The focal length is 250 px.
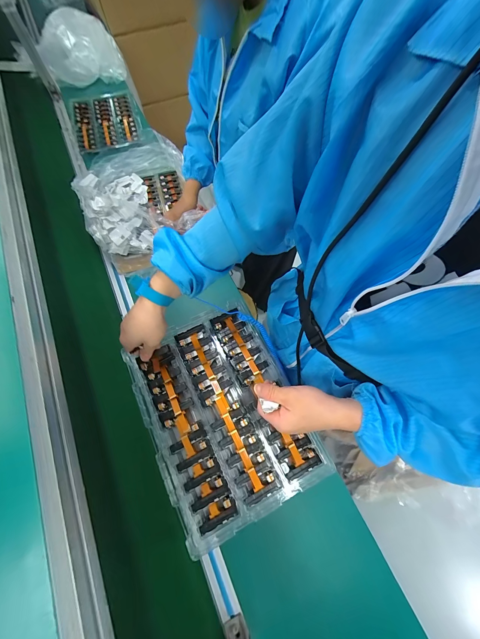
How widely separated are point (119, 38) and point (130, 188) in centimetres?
100.0

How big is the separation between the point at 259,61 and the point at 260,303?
2.879 feet

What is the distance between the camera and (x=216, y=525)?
41.3 cm

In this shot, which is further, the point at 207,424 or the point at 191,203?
the point at 191,203

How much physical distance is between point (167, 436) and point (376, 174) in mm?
522

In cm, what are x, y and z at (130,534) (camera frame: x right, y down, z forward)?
(-27.2, 53.4, 62.8)

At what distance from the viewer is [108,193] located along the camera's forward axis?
86.4cm

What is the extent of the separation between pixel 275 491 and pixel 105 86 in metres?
1.714

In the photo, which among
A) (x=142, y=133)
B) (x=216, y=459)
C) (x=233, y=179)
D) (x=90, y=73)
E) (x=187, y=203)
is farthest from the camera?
(x=90, y=73)

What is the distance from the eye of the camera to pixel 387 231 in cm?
22.1

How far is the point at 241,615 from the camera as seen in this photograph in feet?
1.621

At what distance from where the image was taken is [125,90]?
3.898 feet

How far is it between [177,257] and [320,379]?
1.072ft

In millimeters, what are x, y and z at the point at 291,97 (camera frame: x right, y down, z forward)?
(58, -247, 281)

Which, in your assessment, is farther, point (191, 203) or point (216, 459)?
point (191, 203)

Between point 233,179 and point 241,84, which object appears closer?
point 233,179

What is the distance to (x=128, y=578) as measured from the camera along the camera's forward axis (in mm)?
569

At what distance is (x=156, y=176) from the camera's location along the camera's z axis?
0.968m

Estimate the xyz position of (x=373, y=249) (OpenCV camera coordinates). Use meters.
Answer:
(0.125, -0.066, 0.238)

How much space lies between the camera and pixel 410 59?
178 millimetres

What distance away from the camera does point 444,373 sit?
244 mm

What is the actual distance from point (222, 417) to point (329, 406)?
205 millimetres

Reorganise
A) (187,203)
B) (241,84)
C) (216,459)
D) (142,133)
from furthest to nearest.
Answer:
(142,133) → (187,203) → (241,84) → (216,459)
